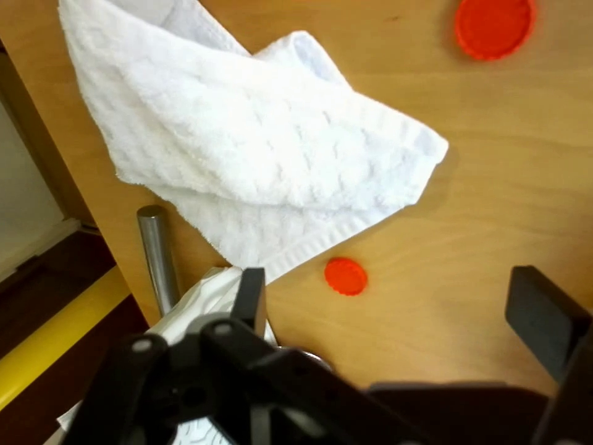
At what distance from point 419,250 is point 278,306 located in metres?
0.161

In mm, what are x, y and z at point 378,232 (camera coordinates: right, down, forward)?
(54, 6, 296)

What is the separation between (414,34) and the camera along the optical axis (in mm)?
214

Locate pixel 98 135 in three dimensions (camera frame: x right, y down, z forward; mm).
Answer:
(-161, -71, 373)

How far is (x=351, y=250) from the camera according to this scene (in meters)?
0.318

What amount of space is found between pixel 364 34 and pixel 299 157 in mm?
71

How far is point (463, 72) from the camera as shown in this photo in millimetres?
213

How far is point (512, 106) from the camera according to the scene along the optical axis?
0.211m

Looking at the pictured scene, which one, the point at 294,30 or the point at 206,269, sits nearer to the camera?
the point at 294,30

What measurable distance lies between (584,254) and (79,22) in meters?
0.271

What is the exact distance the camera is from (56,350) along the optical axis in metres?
0.750

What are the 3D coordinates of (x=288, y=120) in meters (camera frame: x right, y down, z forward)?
(-0.004, -0.054, 0.241)

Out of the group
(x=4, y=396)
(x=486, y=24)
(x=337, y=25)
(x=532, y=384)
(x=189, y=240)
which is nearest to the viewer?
(x=486, y=24)

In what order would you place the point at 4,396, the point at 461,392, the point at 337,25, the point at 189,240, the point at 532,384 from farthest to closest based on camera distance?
the point at 4,396 → the point at 189,240 → the point at 532,384 → the point at 337,25 → the point at 461,392

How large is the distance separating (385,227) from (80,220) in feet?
6.684

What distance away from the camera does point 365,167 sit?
24.0cm

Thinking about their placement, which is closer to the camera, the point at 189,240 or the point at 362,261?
the point at 362,261

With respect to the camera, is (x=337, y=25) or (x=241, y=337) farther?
(x=337, y=25)

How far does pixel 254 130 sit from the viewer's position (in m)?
0.245

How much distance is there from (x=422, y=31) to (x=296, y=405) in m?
0.188

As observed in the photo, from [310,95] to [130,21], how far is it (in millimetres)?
88

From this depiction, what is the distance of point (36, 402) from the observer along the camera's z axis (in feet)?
4.177

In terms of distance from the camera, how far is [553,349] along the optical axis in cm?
13.0
